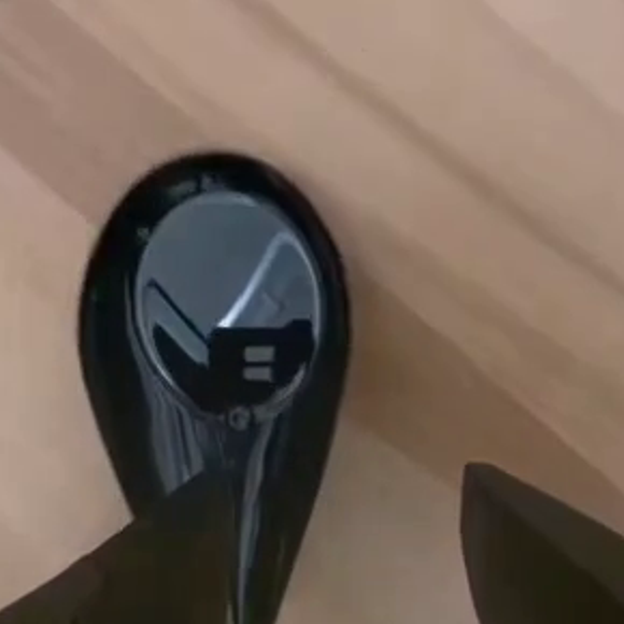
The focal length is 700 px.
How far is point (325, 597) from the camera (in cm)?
14.1
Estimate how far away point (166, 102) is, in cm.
13.3
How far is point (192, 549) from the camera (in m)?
0.078
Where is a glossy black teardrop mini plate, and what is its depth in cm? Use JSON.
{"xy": [214, 330], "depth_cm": 12.3}
